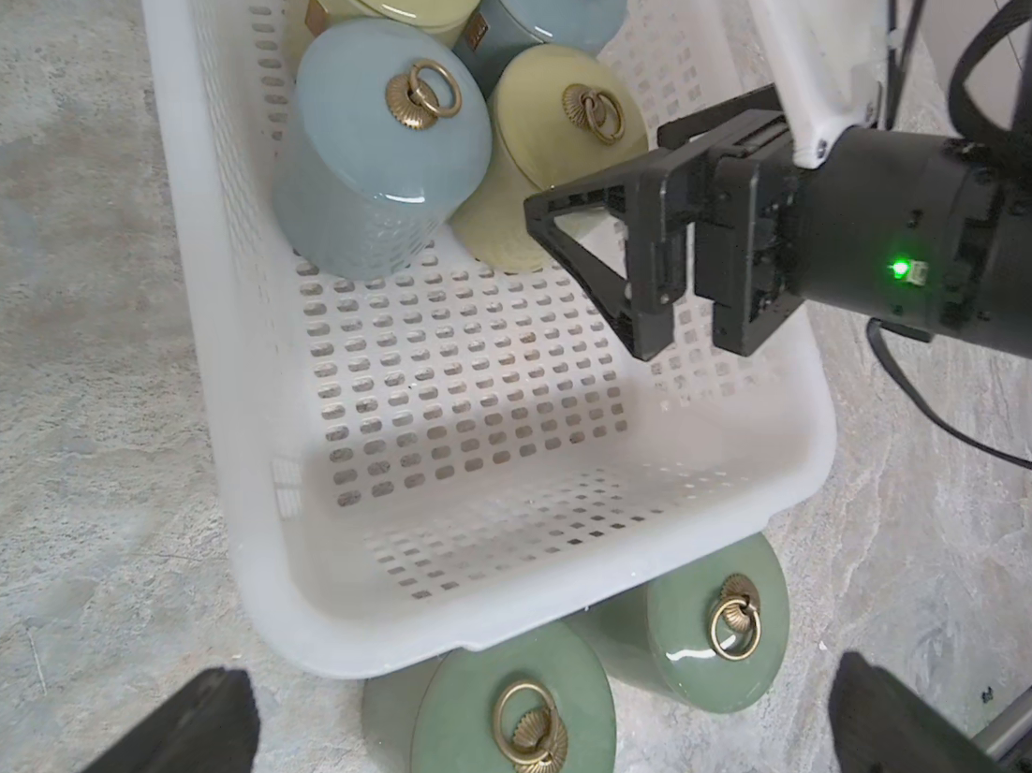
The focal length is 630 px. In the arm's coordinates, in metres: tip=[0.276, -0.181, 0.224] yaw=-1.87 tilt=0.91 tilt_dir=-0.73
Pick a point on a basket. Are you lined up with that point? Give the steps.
Basket: pixel (509, 623)
Where the gripper would land, going straight down: (374, 619)
Offset right in the picture ~ 0.044 m
Offset up in the picture ~ -0.002 m
Picture right, in the arm's axes = (cos(yaw), sin(yaw)) = (cos(-1.87), sin(-1.87)) = (-0.295, -0.956)
Picture up, in the arm's axes = (-sin(yaw), cos(yaw)) = (0.956, -0.295)
Move = offset right * picture right + offset up * picture up = 0.044 * (-0.295, -0.956) + (-0.002) * (0.956, -0.295) = (-0.015, -0.041) m
New position = tip + move = (0.276, -0.181) + (-0.015, -0.041) = (0.261, -0.222) m
Distance to move = sqrt((-0.015)**2 + (-0.041)**2) = 0.044 m
Lined up (within 0.02 m)? 0.044 >= 0.02, so no
